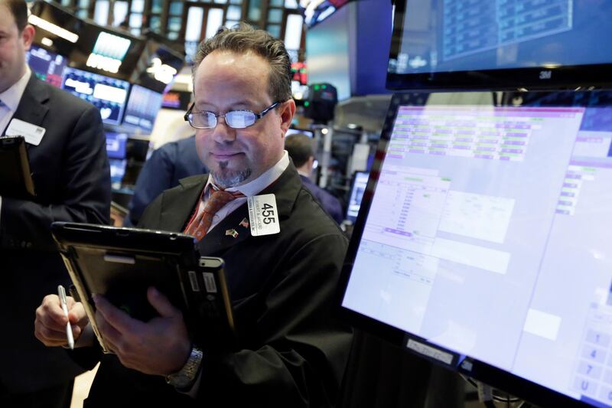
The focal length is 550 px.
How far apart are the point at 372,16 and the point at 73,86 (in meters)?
4.30

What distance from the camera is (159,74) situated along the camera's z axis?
530cm

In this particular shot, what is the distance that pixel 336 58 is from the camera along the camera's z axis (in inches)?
328

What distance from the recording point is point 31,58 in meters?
4.11

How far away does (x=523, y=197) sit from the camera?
79 cm

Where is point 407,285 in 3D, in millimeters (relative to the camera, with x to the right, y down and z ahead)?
(163, 132, 885)

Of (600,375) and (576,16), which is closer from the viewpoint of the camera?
(600,375)

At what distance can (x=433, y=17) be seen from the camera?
3.52 ft

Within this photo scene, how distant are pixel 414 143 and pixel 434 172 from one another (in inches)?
3.0

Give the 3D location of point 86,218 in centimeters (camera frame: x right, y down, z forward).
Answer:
(-78, 5, 195)

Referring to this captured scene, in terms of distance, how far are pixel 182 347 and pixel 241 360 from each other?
0.41 feet

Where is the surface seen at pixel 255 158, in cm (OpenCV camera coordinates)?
(-13, -12, 139)

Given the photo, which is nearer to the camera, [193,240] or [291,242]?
[193,240]

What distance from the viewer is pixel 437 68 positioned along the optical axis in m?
0.99

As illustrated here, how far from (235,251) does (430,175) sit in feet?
1.89

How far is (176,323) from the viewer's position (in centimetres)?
104

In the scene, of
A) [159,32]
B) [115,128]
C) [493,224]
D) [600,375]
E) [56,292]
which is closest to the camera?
[600,375]

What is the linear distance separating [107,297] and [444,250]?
2.12ft

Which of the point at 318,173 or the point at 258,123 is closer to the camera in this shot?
the point at 258,123

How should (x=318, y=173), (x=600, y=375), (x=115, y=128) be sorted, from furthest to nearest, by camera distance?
(x=318, y=173) → (x=115, y=128) → (x=600, y=375)

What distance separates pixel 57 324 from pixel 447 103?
1.03 m

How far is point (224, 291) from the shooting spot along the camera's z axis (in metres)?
0.97

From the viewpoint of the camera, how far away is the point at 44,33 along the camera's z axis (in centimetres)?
421
